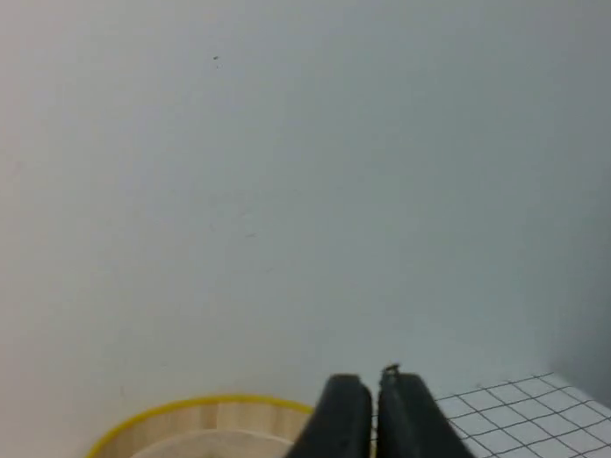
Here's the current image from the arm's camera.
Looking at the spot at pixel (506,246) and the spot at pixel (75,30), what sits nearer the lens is the spot at pixel (75,30).
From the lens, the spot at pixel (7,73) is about 0.60 m away.
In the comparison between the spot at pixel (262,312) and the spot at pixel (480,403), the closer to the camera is the spot at pixel (262,312).
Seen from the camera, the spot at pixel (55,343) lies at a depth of 0.69 m.
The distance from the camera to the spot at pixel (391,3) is 0.75 m.
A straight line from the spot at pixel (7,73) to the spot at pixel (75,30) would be 0.06 m long.
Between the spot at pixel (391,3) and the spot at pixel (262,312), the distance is 0.32 m.
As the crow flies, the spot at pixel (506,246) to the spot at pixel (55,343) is 0.52 m.
